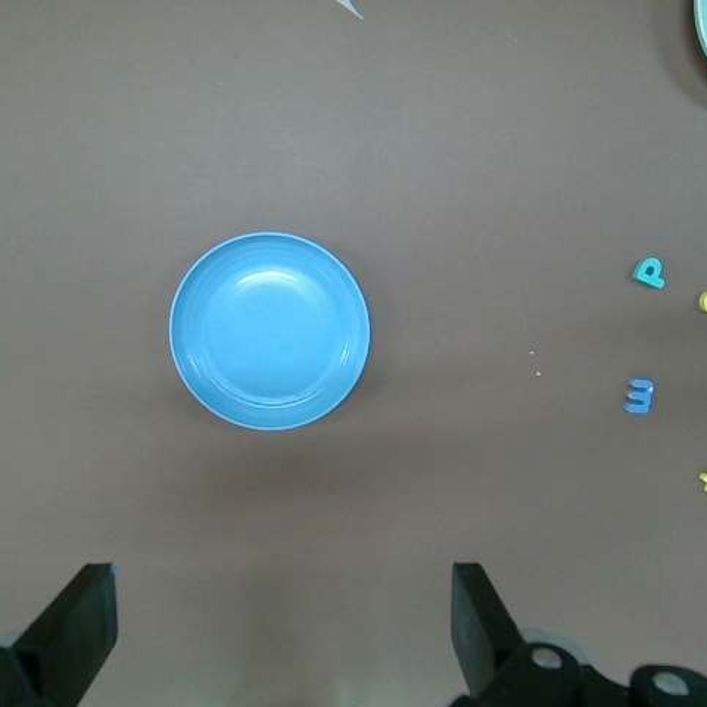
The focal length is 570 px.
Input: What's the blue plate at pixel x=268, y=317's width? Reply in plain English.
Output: Maybe 19.7 cm.
